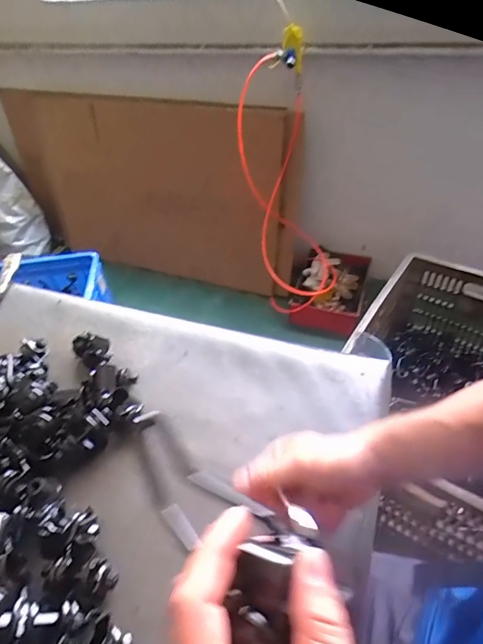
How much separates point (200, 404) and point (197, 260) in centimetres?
140.2

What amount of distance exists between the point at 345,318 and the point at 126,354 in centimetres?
117.9

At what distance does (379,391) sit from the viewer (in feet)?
1.644

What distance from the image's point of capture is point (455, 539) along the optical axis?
0.846 m

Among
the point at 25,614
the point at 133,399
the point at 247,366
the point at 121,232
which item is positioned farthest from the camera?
the point at 121,232

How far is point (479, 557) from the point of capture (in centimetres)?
82.5

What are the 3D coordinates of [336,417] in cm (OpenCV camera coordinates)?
(11.3, 11.3, 47.6)

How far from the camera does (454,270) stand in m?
1.217

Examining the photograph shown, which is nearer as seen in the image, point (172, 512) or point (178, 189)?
point (172, 512)

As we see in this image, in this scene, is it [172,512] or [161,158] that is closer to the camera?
[172,512]

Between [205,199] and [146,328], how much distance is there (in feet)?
3.434

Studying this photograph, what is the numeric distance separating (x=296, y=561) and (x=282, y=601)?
0.67 inches

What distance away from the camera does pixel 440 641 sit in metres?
0.387

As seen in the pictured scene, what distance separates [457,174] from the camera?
84.0 centimetres

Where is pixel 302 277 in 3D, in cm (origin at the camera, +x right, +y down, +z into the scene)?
(25.7, -19.0, 169.6)

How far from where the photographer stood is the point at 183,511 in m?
0.200

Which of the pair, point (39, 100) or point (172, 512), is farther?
point (39, 100)

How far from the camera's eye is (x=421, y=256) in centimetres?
122.1

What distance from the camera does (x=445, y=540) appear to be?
0.862 meters

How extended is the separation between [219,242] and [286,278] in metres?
0.325

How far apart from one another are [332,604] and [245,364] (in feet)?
1.253

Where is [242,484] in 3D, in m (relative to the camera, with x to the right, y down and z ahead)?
(0.001, 0.135, 0.333)

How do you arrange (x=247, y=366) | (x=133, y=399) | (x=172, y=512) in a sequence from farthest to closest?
(x=247, y=366) → (x=133, y=399) → (x=172, y=512)
